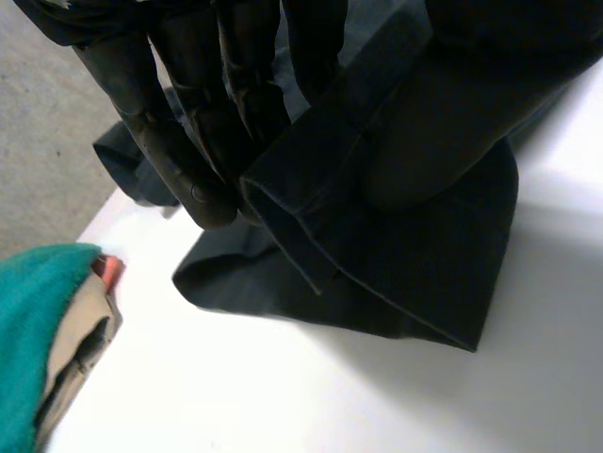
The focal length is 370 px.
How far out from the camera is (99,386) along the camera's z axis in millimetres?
258

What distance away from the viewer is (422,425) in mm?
129

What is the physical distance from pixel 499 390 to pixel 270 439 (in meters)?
0.10

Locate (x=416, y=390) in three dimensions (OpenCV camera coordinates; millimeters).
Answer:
(43, 60, 137)

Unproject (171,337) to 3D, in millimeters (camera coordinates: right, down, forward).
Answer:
(-87, 71, 244)

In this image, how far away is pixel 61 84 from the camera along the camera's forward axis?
0.57m

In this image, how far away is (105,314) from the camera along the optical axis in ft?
1.05

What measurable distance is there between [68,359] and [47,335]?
3.9 cm

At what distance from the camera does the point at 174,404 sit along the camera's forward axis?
0.21 meters

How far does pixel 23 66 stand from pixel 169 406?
58.8cm

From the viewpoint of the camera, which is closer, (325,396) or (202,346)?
(325,396)

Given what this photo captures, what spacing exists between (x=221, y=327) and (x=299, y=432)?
3.35 inches

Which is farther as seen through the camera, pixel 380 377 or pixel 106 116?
pixel 106 116

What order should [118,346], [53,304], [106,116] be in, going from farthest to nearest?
[106,116] → [53,304] → [118,346]

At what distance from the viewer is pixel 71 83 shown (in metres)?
0.58

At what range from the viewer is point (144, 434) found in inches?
8.17

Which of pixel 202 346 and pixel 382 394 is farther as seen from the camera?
pixel 202 346

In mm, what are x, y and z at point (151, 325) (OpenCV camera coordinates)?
(-108, 68, 263)

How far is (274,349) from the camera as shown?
187 millimetres

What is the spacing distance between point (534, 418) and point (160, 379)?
0.651ft

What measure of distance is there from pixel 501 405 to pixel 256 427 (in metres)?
0.10

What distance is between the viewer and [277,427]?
160 millimetres

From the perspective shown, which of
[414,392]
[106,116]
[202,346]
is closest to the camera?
[414,392]
